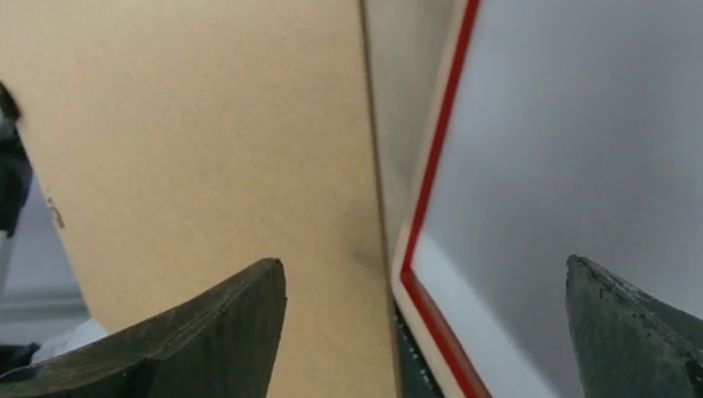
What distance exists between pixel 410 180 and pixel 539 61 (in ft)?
0.650

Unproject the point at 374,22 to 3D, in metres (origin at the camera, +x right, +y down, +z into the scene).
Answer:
(0.024, -0.183, 0.596)

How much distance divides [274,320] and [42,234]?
2.725 ft

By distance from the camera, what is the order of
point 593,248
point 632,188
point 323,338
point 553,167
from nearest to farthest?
1. point 323,338
2. point 632,188
3. point 593,248
4. point 553,167

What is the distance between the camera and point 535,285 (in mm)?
336

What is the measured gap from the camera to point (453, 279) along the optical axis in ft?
1.421

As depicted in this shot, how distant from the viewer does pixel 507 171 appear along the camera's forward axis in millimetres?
364

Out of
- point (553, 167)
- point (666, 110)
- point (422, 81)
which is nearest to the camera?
point (666, 110)

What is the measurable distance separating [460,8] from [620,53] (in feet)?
0.567

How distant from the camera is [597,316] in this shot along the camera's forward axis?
11.3 cm

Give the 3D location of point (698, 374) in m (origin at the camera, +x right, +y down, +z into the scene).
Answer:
(0.044, 0.022, 0.070)

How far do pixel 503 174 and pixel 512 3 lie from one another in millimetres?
109

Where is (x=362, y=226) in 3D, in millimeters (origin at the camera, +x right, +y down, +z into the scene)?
(3, 7, 152)

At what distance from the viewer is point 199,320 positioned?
0.330ft

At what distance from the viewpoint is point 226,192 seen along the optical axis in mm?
198

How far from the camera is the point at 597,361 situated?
0.367 feet

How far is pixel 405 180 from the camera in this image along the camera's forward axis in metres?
0.515

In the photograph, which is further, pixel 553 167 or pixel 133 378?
pixel 553 167

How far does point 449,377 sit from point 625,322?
358 mm

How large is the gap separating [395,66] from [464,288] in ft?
0.752

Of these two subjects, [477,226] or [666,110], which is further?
[477,226]

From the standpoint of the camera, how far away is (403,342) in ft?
1.728

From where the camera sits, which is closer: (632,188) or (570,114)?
(632,188)
